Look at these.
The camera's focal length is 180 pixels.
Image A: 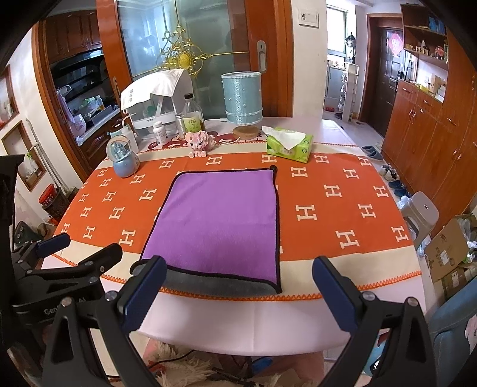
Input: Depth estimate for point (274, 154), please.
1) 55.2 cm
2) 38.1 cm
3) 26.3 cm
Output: 1
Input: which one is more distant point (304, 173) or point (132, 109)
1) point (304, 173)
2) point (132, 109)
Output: 2
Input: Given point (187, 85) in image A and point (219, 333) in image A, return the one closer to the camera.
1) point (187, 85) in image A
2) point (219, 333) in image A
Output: 2
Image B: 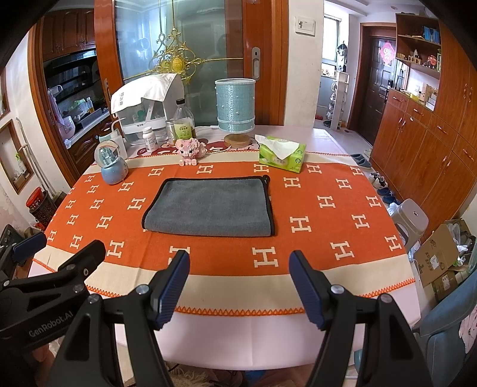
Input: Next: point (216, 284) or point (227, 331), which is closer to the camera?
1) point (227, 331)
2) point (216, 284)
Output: 1
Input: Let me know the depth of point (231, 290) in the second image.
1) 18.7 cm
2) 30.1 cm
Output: 2
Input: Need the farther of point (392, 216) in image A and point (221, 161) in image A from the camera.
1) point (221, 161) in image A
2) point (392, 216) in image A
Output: 1
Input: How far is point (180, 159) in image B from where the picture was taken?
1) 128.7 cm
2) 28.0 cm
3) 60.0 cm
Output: 3
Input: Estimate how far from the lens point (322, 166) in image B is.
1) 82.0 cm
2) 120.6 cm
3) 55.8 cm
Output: 3
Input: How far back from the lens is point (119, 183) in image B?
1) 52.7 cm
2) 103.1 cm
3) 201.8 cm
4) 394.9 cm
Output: 1
